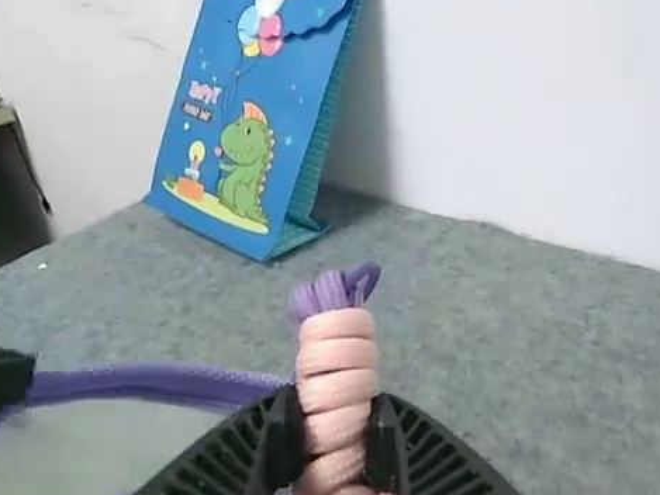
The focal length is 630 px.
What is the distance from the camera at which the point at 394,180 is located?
0.623 m

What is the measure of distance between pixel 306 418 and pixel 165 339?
0.390 metres

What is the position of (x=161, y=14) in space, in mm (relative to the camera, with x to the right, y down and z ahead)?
(-194, -269, 771)

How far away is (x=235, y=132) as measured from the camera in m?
0.606

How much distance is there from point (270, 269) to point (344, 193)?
0.149 m

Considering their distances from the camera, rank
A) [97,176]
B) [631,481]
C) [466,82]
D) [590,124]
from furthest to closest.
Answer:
[97,176]
[466,82]
[590,124]
[631,481]

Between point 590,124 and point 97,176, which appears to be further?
point 97,176

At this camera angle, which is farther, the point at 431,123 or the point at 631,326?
the point at 431,123

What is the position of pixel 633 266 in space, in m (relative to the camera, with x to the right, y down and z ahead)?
(0.237, 0.015, 0.480)

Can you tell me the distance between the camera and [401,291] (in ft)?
1.644

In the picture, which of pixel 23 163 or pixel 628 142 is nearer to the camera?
pixel 628 142

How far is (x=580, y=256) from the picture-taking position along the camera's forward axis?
19.83 inches

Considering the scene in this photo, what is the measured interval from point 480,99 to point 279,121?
0.576 feet

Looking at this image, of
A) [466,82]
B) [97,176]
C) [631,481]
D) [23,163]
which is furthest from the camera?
[23,163]

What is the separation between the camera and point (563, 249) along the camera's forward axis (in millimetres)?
516

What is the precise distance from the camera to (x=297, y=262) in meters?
0.563

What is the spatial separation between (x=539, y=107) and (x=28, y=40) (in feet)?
2.778

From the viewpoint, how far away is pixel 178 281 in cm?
57.1

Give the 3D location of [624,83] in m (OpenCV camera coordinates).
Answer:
(0.206, -0.115, 0.439)

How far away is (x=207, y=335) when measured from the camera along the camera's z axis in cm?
49.2

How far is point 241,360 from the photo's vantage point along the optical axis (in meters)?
0.459

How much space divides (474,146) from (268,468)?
472mm

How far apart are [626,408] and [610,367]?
0.036 m
